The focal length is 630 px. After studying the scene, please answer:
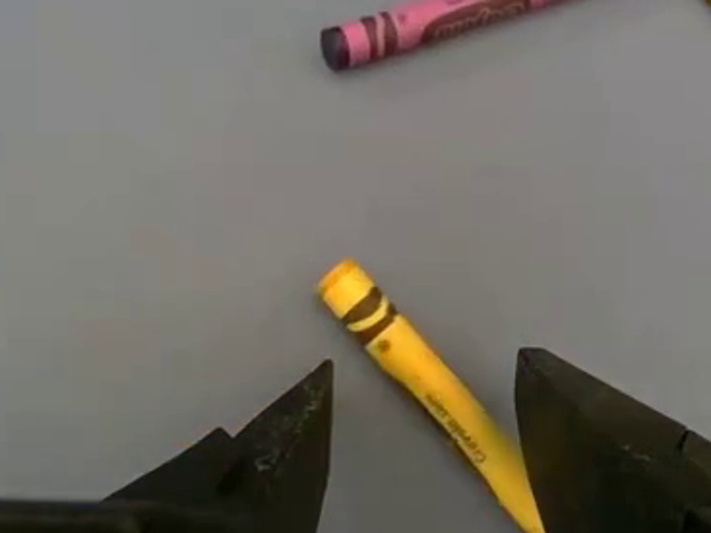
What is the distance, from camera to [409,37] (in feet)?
0.422

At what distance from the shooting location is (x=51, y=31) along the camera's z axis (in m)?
0.122

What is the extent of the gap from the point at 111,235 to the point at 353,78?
58 mm

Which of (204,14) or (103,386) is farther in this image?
(204,14)

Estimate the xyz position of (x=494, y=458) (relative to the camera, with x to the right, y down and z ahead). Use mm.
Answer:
(24, 33, 108)

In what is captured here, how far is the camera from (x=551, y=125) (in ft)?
0.445

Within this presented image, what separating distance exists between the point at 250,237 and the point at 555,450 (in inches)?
2.50

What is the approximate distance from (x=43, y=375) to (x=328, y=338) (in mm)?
48

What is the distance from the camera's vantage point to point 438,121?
13.1 centimetres

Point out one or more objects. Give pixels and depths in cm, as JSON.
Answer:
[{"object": "yellow crayon", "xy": [429, 406], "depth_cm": 11.0}]

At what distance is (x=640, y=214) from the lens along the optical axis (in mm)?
132

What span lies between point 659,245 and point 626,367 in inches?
1.11

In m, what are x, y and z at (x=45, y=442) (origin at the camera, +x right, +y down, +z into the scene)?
(-0.050, 0.028, 0.099)

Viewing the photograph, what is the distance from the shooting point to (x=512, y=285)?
122mm

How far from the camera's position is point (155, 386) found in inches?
4.14

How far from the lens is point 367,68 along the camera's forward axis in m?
0.132

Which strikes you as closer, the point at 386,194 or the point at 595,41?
the point at 386,194

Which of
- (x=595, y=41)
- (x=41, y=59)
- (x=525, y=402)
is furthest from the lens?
(x=595, y=41)
